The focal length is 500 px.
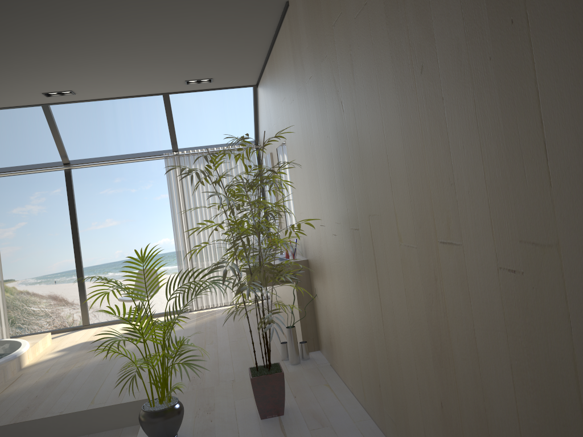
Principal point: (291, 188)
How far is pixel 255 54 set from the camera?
495 centimetres

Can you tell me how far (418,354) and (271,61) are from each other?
11.4ft

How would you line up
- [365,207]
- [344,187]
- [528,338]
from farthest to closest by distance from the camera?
[344,187]
[365,207]
[528,338]

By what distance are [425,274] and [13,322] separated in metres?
15.8

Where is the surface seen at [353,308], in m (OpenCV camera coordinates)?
(0.37, 0.71, 2.97)

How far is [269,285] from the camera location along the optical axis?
420cm

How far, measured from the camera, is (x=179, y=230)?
21.5 ft

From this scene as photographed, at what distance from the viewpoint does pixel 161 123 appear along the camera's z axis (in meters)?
16.7

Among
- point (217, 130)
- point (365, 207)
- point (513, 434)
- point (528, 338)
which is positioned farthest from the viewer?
point (217, 130)

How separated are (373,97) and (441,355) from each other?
1.08 meters

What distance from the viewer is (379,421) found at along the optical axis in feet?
8.97

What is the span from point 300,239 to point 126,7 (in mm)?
2333

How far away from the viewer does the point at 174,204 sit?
652 centimetres

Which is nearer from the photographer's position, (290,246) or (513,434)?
(513,434)

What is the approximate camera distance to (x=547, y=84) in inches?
43.5

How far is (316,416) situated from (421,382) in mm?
1157

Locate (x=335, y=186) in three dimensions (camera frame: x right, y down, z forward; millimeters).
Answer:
(264, -12, 3051)

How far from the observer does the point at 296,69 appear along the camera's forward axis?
3.74 meters

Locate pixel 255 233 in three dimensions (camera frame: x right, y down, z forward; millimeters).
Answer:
(-217, 268, 3021)

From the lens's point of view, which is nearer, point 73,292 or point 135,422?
point 135,422

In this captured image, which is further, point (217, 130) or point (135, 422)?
point (217, 130)

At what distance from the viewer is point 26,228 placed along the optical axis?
15092 millimetres

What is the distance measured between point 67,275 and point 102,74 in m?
12.4
